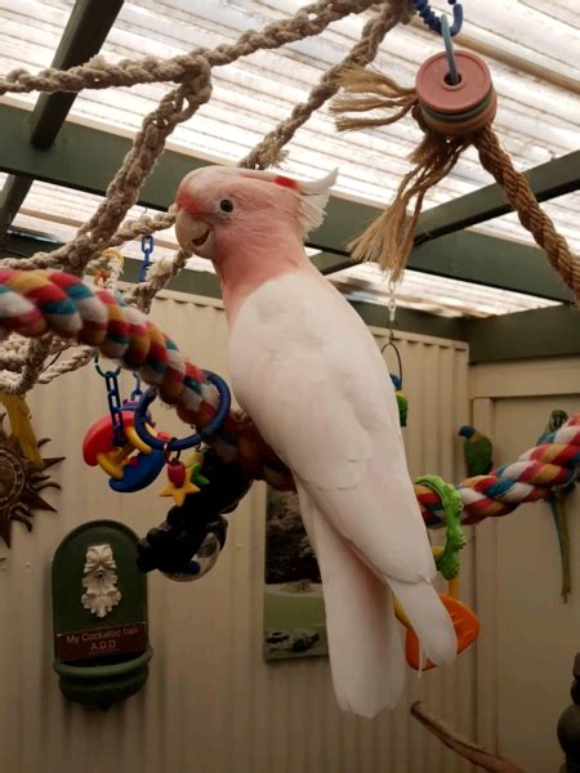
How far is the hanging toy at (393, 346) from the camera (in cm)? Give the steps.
Opposite edges: (389, 283), (404, 428)
Actual size ≈ 19.8 cm
Apparent size = √((404 - 389)² + (428 - 283)²) = 146 px
Focal length ≈ 640 px
Distance = focal length · actual size / apparent size = 640 · 19.8 / 146 = 86.8 cm
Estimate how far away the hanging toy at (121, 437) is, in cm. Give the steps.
Opposite edges: (95, 361), (142, 490)
Actual size ≈ 13.6 cm
Apparent size = √((142 - 95)² + (490 - 361)²) = 137 px
Distance = focal length · actual size / apparent size = 640 · 13.6 / 137 = 63.5 cm
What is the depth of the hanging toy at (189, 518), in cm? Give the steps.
Opposite edges: (235, 463), (159, 572)
Actual size ≈ 12.6 cm
Apparent size = √((235 - 159)² + (572 - 463)²) = 133 px
Distance = focal length · actual size / apparent size = 640 · 12.6 / 133 = 60.6 cm
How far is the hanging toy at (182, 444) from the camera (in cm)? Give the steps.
Opposite edges: (213, 373), (164, 494)
Actual size ≈ 11.3 cm
Apparent size = √((213 - 164)² + (494 - 373)²) = 131 px
Distance = focal length · actual size / apparent size = 640 · 11.3 / 131 = 55.2 cm
